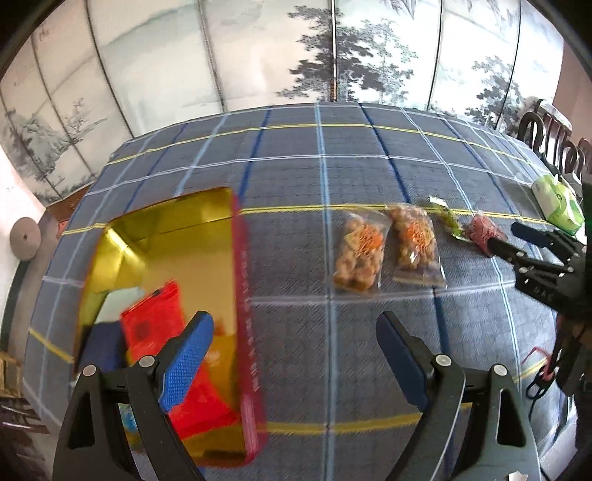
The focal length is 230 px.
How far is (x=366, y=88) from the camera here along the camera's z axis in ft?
2.439

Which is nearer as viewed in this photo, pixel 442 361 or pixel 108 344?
pixel 442 361

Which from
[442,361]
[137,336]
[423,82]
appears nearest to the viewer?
[442,361]

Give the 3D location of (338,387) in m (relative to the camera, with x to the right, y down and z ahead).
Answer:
(0.033, 0.104, 0.150)

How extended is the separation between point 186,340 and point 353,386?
132mm

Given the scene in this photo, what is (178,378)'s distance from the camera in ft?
0.215

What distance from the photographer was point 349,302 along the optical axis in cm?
18.8

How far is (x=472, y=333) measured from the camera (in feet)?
0.510

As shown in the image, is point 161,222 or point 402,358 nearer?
point 402,358

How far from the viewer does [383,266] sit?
20.4cm

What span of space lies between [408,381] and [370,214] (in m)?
0.186

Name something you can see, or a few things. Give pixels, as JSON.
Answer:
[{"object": "toffee tin", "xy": [244, 296]}]

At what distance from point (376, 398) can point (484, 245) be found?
0.202 meters

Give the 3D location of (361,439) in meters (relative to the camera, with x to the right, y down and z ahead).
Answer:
(0.050, 0.142, 0.123)

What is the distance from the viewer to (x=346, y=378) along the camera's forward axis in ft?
0.503

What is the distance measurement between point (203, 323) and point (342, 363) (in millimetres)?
116

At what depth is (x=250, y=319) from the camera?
186mm

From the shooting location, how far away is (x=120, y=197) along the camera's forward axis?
1.017 ft
